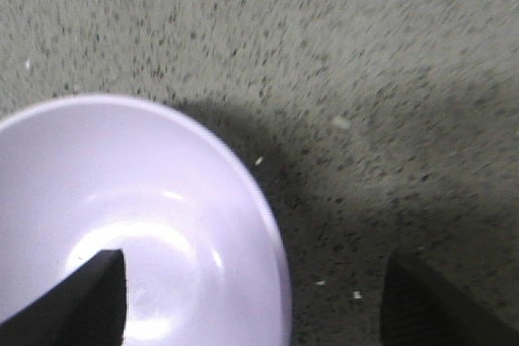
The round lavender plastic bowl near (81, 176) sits 4.0 in from the gripper's fingertips.
